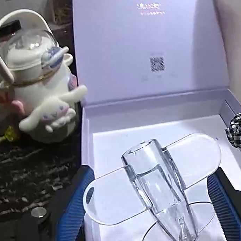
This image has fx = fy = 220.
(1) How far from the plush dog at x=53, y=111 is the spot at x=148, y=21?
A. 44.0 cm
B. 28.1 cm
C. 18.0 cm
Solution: C
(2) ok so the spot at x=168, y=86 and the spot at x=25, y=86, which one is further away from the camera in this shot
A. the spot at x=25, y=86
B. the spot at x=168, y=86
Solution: B
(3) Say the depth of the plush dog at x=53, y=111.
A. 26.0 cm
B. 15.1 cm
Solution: A
